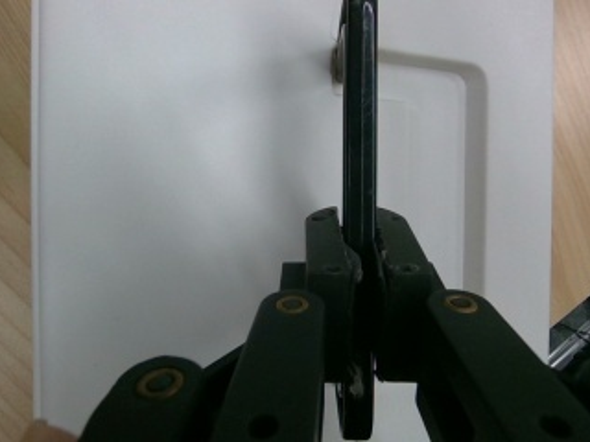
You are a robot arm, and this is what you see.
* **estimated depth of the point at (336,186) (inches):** 6.4
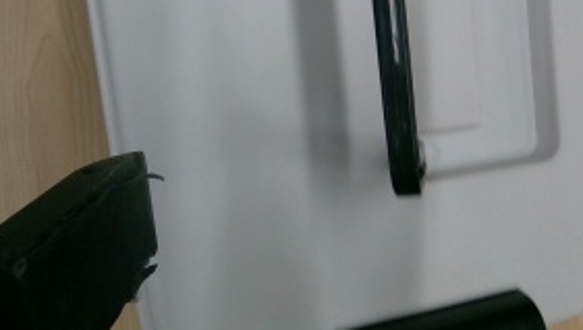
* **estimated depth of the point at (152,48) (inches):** 5.0
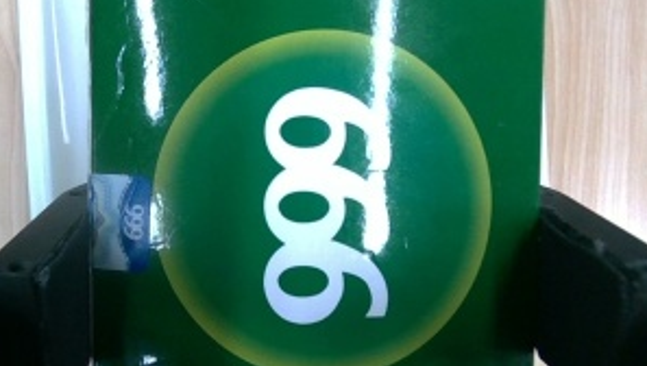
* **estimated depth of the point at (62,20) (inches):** 9.8
